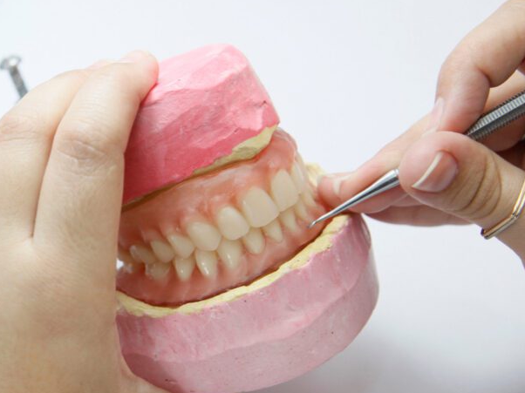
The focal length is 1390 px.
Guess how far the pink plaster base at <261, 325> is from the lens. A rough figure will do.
Maybe 15 inches.
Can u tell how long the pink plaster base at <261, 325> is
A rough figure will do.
Estimated 3 inches.
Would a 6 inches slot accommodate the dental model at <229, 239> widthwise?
yes
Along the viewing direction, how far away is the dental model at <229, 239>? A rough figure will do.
Maybe 15 inches.
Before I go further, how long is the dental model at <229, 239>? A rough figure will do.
Probably 4 inches.
